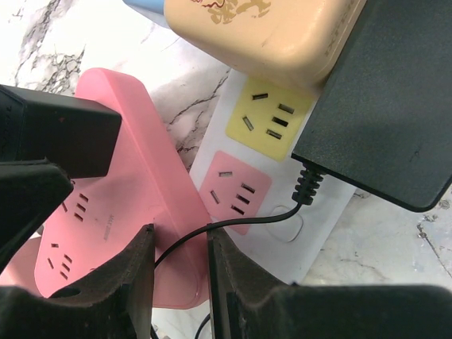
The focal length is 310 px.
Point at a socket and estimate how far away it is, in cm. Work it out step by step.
Location: (233, 190)
Opposite edges: (205, 178), (260, 205)
Size in the image = sqrt((260 - 205)^2 + (205 - 178)^2) = 61 px
Actual size: about 3.2 cm
Depth = focal length * actual size / size in the image = 310 * 3.2 / 61 = 16.3 cm
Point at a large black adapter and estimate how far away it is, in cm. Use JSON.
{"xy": [71, 131], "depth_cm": 13.5}
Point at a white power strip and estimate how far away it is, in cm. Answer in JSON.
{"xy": [237, 159], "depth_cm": 15.5}
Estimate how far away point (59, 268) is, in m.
0.19
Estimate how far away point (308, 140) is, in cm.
9.8
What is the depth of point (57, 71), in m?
0.25
